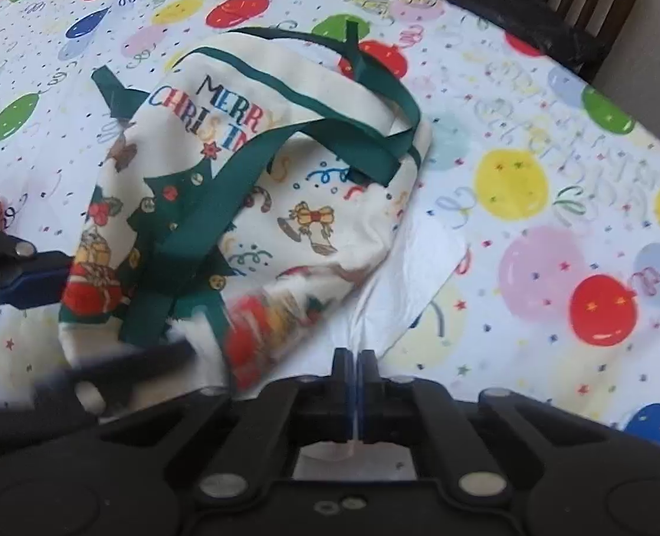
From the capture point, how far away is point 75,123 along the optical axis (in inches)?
9.51

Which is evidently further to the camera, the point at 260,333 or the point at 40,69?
the point at 40,69

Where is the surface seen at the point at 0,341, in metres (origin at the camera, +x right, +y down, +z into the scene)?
(-0.171, 0.039, 0.178)

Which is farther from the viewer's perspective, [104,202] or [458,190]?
[458,190]

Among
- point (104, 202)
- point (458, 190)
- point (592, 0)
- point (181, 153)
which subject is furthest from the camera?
point (592, 0)

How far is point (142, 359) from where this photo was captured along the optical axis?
0.14 metres

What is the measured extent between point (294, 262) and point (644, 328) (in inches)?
6.60

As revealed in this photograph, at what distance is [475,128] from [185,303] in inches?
6.84

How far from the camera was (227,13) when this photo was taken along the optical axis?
284 millimetres

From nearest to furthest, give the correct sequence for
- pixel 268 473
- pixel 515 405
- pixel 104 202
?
pixel 268 473 < pixel 515 405 < pixel 104 202

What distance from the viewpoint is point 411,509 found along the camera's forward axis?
2.07 inches

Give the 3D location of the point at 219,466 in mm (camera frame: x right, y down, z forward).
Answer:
(-17, 31, 62)

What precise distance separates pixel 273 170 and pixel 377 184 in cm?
4.7

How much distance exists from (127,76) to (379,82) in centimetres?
17.5

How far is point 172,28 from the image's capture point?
0.922ft

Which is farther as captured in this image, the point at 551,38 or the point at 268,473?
the point at 551,38

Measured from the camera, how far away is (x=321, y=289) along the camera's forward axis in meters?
0.17

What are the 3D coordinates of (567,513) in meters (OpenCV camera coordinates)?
(0.031, 0.033, 0.046)

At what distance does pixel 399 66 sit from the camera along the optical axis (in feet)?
0.81

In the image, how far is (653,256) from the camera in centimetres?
18.6

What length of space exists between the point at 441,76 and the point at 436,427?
8.99 inches

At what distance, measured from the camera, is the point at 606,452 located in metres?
0.06

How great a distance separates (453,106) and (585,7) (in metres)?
0.70
